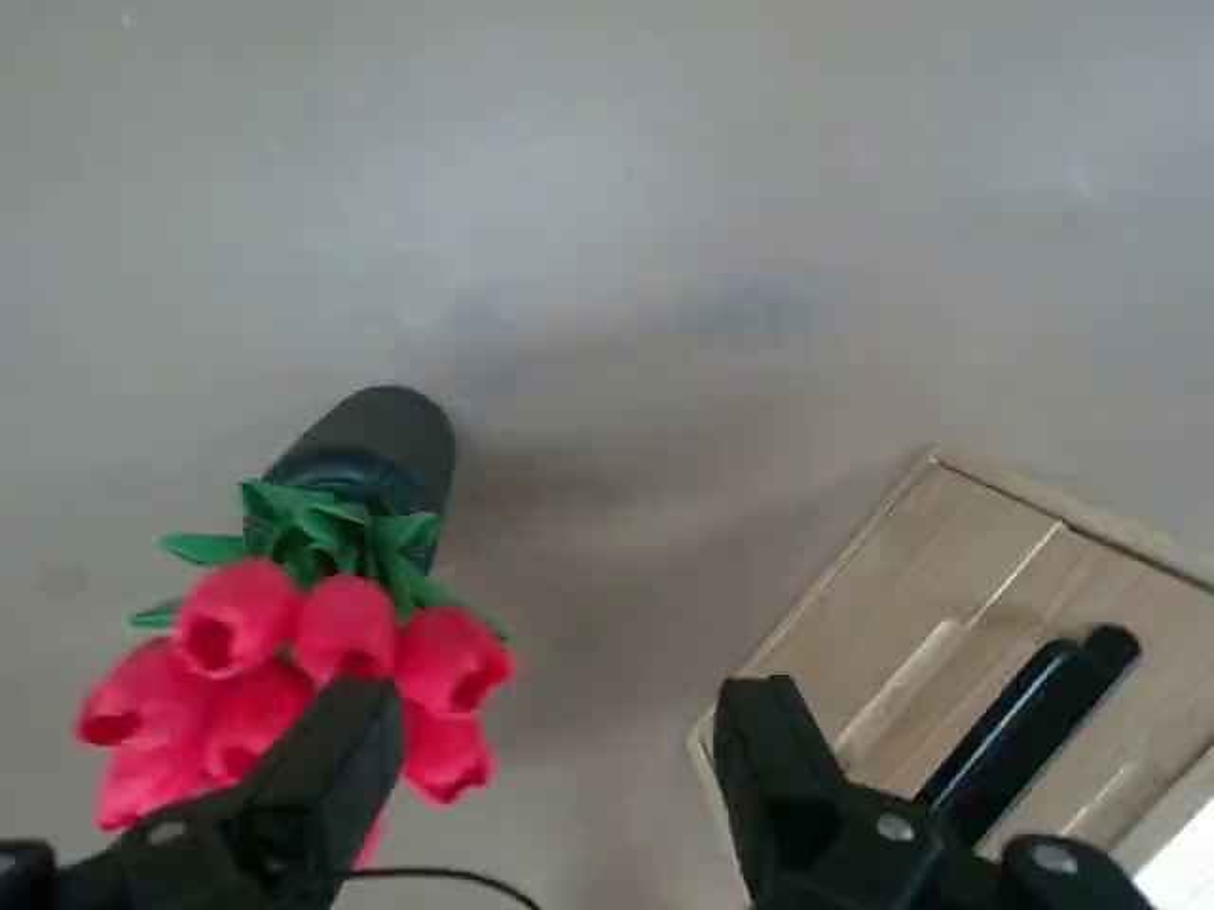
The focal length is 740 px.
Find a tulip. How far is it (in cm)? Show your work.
Position in the image: (238, 615)
Edges: (200, 582), (271, 653)
Apparent size = √((271 − 200)² + (653 − 582)²) = 100 px
Actual size ≈ 3.1 cm
Depth = focal length × actual size ÷ apparent size = 740 × 3.1 ÷ 100 = 22.9 cm
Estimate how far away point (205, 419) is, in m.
0.525
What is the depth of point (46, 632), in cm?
54.7
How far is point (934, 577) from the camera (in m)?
0.522
